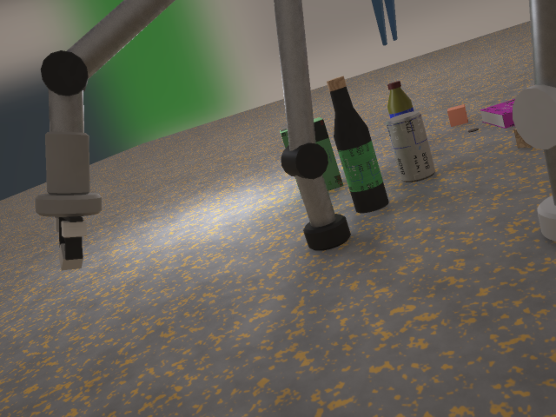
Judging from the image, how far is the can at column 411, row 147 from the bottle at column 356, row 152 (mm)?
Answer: 146mm
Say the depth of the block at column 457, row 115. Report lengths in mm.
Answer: 1296mm
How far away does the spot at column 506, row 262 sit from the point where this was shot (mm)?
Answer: 544mm
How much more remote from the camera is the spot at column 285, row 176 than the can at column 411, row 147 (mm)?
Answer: 478mm
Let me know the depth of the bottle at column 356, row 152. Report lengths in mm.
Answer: 833mm
